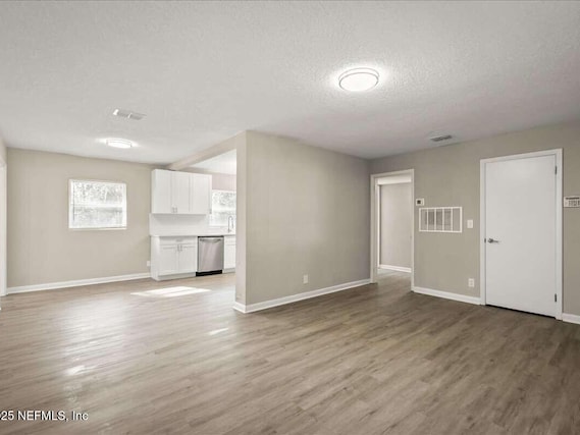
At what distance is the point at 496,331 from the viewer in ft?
11.0

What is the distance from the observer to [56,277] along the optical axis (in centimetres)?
580

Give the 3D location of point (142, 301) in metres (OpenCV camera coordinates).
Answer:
(-2.25, 1.28, 4.81)

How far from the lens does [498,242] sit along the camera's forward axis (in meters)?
4.26

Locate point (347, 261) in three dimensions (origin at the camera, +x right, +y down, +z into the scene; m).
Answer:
(1.06, 0.81, 5.65)

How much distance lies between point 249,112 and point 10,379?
10.3 ft

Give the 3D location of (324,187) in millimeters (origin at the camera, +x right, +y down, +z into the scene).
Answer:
(604, -507, 5285)

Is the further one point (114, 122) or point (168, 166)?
point (168, 166)

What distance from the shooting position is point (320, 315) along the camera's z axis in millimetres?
4026

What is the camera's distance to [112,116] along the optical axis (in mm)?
3692

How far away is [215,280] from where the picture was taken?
6.39m

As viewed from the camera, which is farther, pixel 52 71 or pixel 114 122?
pixel 114 122

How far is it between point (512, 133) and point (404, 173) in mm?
1734

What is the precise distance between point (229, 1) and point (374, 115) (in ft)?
7.29

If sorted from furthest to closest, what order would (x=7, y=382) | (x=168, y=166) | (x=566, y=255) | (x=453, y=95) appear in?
1. (x=168, y=166)
2. (x=566, y=255)
3. (x=453, y=95)
4. (x=7, y=382)

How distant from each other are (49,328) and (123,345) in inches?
47.9

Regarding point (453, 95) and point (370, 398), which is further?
point (453, 95)

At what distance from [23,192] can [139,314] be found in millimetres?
3397

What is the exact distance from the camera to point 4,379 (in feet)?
8.16

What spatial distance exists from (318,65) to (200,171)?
540 cm

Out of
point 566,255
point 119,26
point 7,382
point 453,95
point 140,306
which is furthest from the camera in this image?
point 140,306

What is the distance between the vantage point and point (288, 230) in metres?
4.73

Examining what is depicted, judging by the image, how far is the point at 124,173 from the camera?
6527mm
